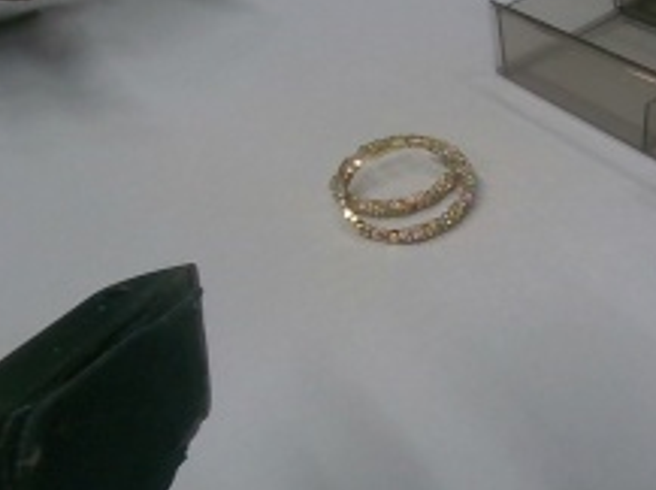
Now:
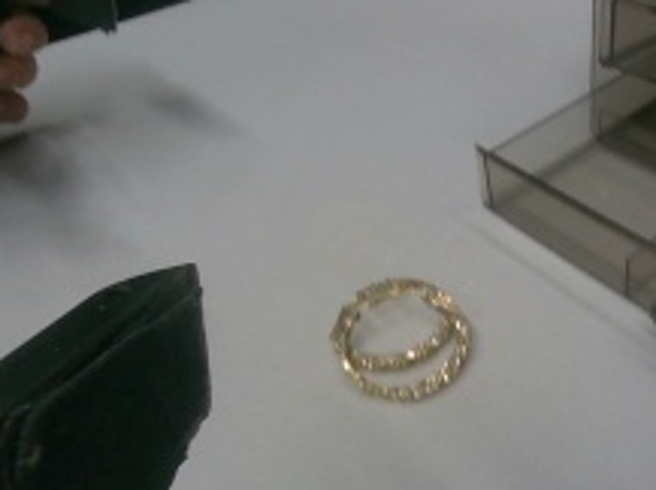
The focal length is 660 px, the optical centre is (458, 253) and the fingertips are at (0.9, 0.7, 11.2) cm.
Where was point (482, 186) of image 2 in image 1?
[495, 50]
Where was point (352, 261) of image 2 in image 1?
[356, 120]
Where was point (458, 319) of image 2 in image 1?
[464, 170]
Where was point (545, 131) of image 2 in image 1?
out of view
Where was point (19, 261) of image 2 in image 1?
[26, 125]
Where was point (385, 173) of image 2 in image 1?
[395, 44]
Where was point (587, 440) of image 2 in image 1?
[596, 278]
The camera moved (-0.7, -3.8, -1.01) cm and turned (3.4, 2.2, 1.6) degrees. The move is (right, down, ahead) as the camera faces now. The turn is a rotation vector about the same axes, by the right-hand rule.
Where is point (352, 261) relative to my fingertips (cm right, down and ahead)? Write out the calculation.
In image 1: (356, 120)
Lens distortion: small
Without the rotation = (356, 120) rotated by (-3.4, -2.2, -1.6) degrees = (328, 163)
Shift in y = 163 − 261 = -98 px
Pixels from centre = 163 − 253 = -90 px
Depth = (focal length × move down − pixels from centre × move ahead) ÷ shift = (660 × (-3.8) − (-90) × (-1.01)) ÷ (-98) = (-2508 − 90.9) ÷ (-98) = -2598.9 ÷ (-98) = 26.5 cm
Right of the camera = (x − centre x) × depth ÷ focal length = (352 − 458) × 26.5 ÷ 660 = -4.3 cm
Down from the camera = (y − centre y) × depth ÷ focal length = (261 − 253) × 26.5 ÷ 660 = 0.3 cm
From the fingertips = (right, down, depth) − fingertips = (-4.3, 0.3, 26.5) − (0.9, 0.7, 11.2) = (-5.2, -0.4, 15.3) cm
Between the fingers? no
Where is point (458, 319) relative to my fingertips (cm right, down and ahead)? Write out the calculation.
In image 1: (464, 170)
Lens distortion: small
Without the rotation = (464, 170) rotated by (-3.4, -2.2, -1.6) degrees = (437, 210)
Shift in y = 210 − 319 = -109 px
Pixels from centre = 210 − 253 = -43 px
Depth = (focal length × move down − pixels from centre × move ahead) ÷ shift = (660 × (-3.8) − (-43) × (-1.01)) ÷ (-109) = (-2508 − 43.43) ÷ (-109) = -2551.43 ÷ (-109) = 23.4 cm
Right of the camera = (x − centre x) × depth ÷ focal length = (458 − 458) × 23.4 ÷ 660 = 0.0 cm
Down from the camera = (y − centre y) × depth ÷ focal length = (319 − 253) × 23.4 ÷ 660 = 2.3 cm
From the fingertips = (right, down, depth) − fingertips = (0.0, 2.3, 23.4) − (0.9, 0.7, 11.2) = (-0.9, 1.6, 12.2) cm
Between the fingers? no
